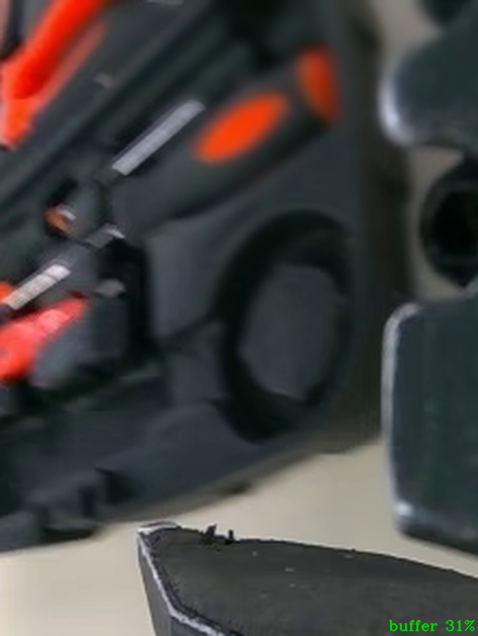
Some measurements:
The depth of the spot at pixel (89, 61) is 12 inches.
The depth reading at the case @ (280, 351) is 9 inches.
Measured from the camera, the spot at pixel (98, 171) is 12 inches away.
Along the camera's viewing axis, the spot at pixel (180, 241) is 10 inches out.
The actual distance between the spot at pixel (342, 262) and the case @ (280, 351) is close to 1 inch.
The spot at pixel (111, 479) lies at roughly 10 inches from the camera.
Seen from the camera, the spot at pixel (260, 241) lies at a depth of 9 inches.
